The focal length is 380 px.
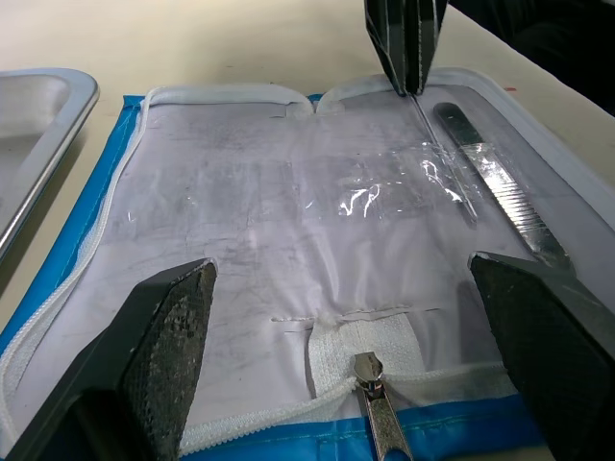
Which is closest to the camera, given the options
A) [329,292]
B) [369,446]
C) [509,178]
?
[369,446]

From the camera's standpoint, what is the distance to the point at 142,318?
6.5 cm

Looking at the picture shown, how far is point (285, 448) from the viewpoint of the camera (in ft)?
0.26

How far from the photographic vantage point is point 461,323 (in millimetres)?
99

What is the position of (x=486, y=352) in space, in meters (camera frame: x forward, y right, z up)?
(0.093, 0.044, -0.031)

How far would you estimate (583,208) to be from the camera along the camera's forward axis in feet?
0.41

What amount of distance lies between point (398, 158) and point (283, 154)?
1.81 inches

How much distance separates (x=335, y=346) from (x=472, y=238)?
5.5 centimetres

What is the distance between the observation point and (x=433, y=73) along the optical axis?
195 millimetres

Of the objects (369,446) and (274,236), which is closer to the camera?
(369,446)

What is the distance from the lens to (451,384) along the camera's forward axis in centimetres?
8.8

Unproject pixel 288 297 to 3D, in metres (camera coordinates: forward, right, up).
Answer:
(0.108, -0.006, -0.020)

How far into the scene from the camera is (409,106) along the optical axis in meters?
0.18

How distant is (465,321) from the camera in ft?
0.33

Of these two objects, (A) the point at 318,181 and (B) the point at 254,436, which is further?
(A) the point at 318,181

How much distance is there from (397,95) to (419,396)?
0.14 m

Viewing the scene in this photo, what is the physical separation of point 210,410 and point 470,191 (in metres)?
0.11

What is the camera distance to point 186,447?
80 mm

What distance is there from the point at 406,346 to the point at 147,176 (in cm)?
11.6

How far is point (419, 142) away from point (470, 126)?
0.03 m

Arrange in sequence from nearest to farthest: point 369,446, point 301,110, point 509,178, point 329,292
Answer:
point 369,446
point 329,292
point 509,178
point 301,110

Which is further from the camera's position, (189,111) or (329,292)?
(189,111)

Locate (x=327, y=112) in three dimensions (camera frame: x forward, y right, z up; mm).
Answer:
(177, 8, 54)
